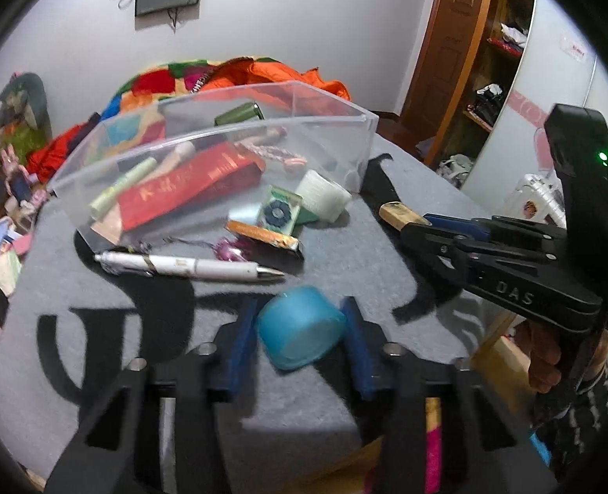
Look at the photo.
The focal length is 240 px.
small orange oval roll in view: 0
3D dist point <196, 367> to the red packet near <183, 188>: 12.4 cm
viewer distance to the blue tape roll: 9.3 cm
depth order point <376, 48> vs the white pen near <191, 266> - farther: Point <376, 48>
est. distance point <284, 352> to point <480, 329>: 13.5 cm
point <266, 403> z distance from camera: 9.6 cm
